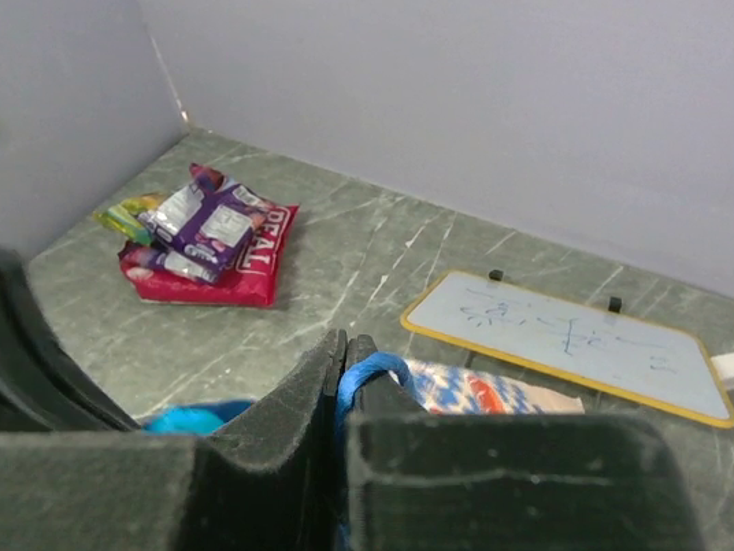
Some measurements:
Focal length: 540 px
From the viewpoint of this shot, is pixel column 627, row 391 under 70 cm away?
Yes
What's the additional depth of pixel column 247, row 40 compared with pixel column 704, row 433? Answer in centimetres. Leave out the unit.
24.5
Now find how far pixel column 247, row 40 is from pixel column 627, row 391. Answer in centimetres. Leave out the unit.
69.8
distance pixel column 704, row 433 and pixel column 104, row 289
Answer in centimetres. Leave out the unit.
77.1
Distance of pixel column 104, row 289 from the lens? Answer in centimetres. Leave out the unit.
76.4
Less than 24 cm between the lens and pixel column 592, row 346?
No
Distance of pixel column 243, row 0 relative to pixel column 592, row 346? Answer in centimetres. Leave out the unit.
64.7
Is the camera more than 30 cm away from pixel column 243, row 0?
Yes
